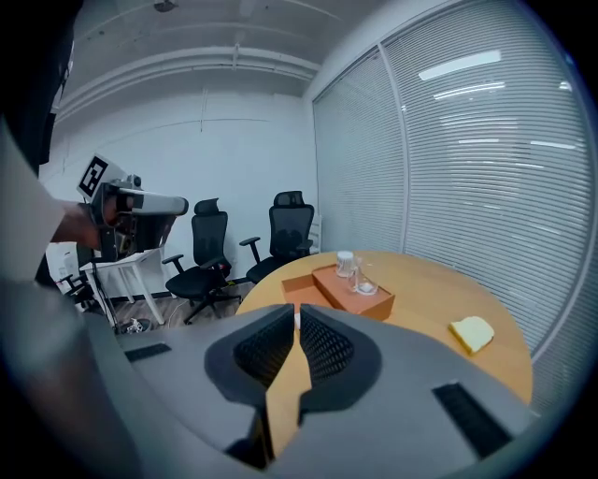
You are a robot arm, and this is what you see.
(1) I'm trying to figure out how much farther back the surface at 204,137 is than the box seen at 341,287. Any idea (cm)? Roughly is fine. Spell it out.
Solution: Eighty-six centimetres.
